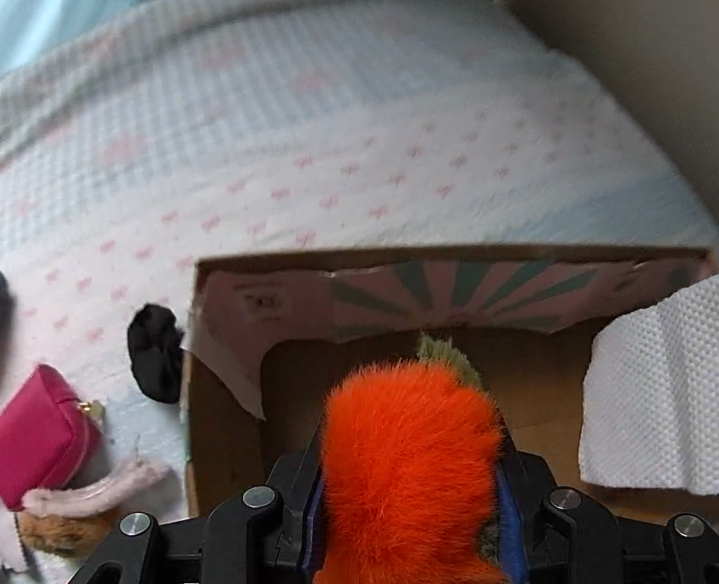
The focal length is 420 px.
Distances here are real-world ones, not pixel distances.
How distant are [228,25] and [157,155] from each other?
20.9 centimetres

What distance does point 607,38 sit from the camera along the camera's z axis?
50.4 cm

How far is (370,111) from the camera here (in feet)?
1.302

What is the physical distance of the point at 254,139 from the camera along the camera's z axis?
37.6 cm

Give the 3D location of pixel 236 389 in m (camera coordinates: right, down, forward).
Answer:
(-0.068, 0.052, 0.220)

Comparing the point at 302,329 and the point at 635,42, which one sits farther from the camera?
the point at 635,42

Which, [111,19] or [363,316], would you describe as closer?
[363,316]

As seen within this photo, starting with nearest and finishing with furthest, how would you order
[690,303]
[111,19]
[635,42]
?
[690,303] < [111,19] < [635,42]

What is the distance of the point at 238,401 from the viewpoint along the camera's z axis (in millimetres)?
221

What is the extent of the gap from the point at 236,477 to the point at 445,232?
0.238 metres

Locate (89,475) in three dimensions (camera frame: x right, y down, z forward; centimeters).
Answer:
(-20.1, 12.6, 24.0)

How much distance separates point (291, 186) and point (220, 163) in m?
0.075

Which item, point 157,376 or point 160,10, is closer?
point 157,376

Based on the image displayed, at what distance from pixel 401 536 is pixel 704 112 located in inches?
25.30

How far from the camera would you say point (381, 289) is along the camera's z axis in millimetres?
230

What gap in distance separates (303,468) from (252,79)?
0.434m

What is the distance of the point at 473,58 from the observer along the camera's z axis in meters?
0.458

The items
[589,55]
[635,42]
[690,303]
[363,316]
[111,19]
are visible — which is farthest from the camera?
[589,55]

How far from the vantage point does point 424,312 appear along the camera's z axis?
256 millimetres

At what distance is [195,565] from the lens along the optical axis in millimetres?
67

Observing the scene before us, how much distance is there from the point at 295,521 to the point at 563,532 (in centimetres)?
5.4

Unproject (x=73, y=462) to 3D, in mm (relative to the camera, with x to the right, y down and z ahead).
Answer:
(-203, 110, 225)

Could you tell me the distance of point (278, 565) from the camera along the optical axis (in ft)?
0.217
